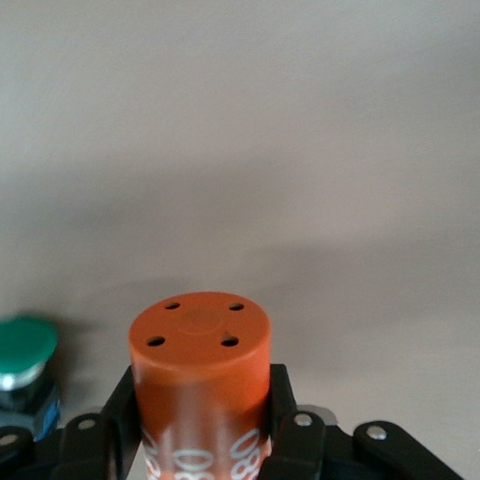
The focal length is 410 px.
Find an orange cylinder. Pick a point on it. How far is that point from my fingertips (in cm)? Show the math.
Where the fingertips would meet: at (207, 385), depth ≈ 16.4 cm
Orange cylinder: at (198, 345), depth ≈ 12.3 cm
Forward = object depth − fingertip depth = 12.3 − 16.4 = -4.1 cm
Right of the fingertips ≈ 0.0 cm
Down from the fingertips ≈ -2.8 cm
Distance = √(forward² + right² + down²) = √((-4.1)² + 0.0² + (-2.8)²) = 5.0 cm
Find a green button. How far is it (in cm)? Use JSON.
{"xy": [13, 345], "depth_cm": 19.7}
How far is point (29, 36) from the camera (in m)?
0.17
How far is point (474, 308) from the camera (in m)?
0.21
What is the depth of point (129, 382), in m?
0.14
